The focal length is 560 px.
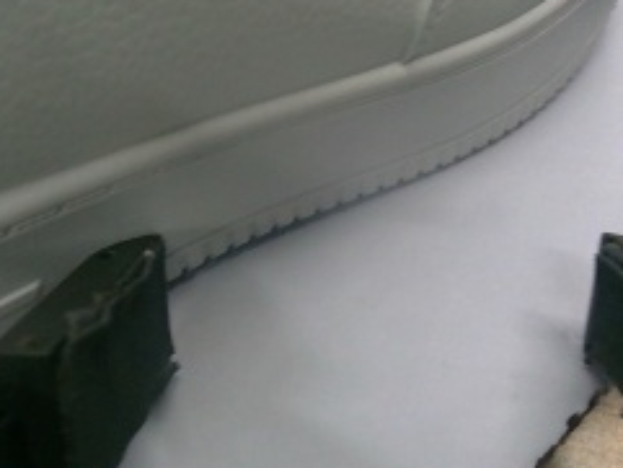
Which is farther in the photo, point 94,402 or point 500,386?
point 500,386

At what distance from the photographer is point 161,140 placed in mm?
89

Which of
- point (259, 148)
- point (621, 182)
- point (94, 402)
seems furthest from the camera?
point (621, 182)

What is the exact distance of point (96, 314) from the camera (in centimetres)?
6.7

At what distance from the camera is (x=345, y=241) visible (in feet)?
0.40

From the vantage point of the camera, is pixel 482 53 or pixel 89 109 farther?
pixel 482 53

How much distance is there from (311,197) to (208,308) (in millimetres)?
31

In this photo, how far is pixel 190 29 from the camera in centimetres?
8.0

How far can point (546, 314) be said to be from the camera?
11.1 centimetres

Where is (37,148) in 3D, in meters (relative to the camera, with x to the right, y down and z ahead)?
(-0.037, -0.012, 0.078)

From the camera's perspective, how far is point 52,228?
8.7 centimetres

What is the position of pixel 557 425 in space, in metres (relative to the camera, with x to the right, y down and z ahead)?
(0.043, 0.034, 0.097)

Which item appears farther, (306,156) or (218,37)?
(306,156)

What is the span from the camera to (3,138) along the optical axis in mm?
74

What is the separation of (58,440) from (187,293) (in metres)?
0.06

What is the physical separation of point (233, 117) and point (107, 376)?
46 millimetres

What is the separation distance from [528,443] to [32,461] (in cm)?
7.7

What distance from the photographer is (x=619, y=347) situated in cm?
8.0

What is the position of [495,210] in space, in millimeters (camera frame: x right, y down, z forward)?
(42, -5, 126)

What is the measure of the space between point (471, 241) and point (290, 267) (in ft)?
0.13

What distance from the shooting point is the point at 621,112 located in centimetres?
14.5

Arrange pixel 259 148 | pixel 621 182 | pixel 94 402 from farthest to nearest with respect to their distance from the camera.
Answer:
1. pixel 621 182
2. pixel 259 148
3. pixel 94 402

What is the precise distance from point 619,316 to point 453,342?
3.4 centimetres
